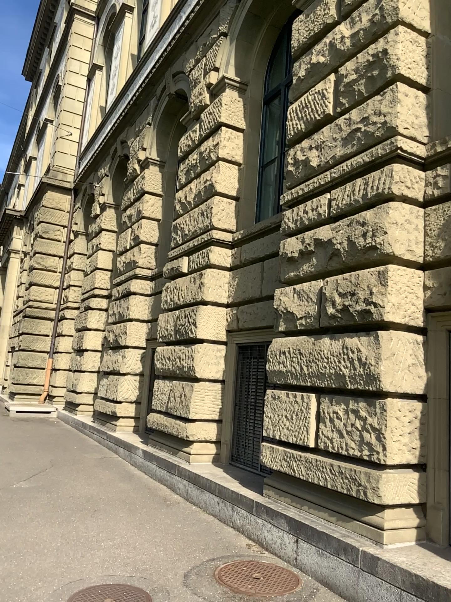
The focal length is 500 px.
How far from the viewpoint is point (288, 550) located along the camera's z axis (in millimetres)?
4145

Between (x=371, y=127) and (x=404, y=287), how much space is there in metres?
1.46

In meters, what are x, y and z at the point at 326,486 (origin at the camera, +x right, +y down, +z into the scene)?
(0.81, 1.54, 4.00)

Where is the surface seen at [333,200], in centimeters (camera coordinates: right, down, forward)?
(99, -86, 453)

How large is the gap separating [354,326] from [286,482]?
1.55 meters

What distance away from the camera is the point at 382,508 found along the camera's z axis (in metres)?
3.57

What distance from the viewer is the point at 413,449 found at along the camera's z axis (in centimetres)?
365

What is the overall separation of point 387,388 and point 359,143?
2.12 m

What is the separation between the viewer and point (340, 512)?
3.84 metres

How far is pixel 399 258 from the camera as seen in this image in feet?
12.8

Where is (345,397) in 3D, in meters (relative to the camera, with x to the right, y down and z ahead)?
(0.96, 0.82, 3.98)

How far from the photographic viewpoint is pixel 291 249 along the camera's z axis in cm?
492

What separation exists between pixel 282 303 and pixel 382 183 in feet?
4.79

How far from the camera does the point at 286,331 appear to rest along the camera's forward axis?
479 cm

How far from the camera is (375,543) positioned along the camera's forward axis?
3.46 m

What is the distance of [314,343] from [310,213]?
4.20 ft

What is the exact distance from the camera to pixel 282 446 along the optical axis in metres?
4.55
